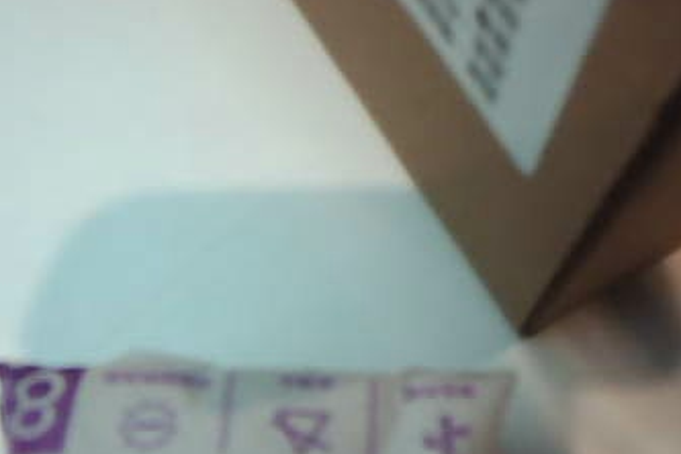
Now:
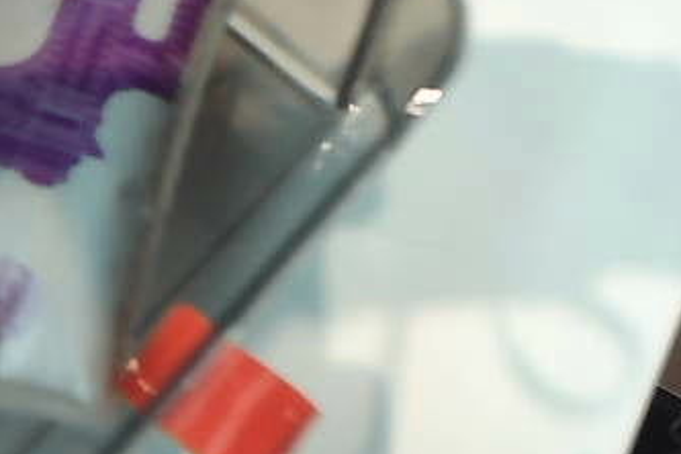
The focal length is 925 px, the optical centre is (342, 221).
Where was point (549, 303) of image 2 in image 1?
out of view
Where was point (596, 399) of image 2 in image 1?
out of view
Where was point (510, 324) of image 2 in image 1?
out of view
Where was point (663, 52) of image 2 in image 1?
out of view
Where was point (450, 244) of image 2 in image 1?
out of view
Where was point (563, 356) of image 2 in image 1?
out of view
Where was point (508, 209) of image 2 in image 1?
out of view
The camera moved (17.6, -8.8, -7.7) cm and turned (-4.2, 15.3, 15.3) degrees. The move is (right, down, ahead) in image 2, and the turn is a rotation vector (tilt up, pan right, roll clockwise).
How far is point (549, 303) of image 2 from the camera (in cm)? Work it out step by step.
In image 1: out of view, so can't triangulate
Estimated depth ≈ 26.0 cm
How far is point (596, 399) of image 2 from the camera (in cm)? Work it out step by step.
In image 1: out of view, so can't triangulate
Estimated depth ≈ 25.3 cm
